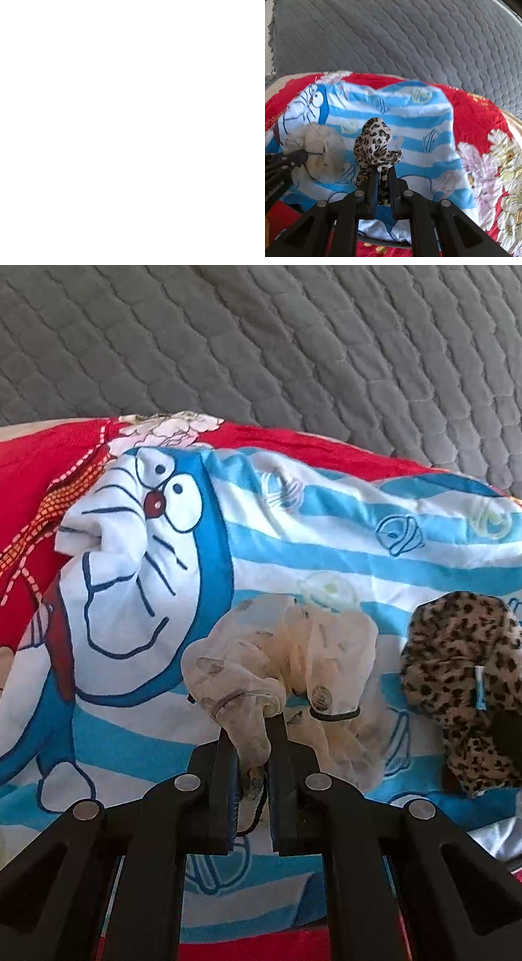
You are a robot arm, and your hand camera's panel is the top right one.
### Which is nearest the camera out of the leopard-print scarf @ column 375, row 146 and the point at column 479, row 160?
leopard-print scarf @ column 375, row 146

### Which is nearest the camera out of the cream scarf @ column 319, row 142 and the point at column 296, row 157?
point at column 296, row 157

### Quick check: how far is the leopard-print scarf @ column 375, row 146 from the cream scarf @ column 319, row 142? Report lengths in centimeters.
7.0

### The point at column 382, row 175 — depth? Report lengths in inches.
4.1

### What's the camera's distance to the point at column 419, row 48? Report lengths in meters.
0.338

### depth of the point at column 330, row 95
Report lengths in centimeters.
21.9

